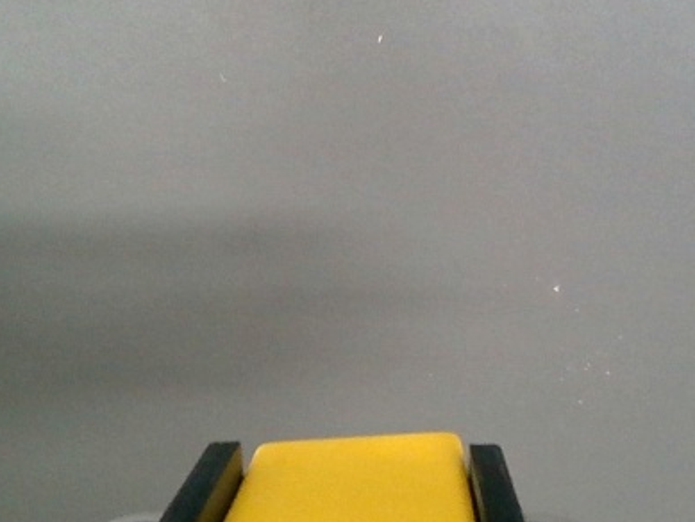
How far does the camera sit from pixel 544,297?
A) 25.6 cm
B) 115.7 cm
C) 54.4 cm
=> C) 54.4 cm
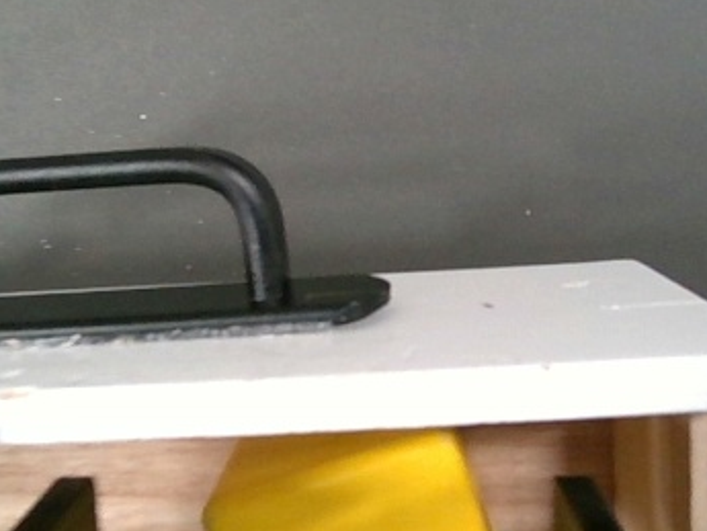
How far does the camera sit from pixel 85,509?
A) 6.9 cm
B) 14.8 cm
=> B) 14.8 cm
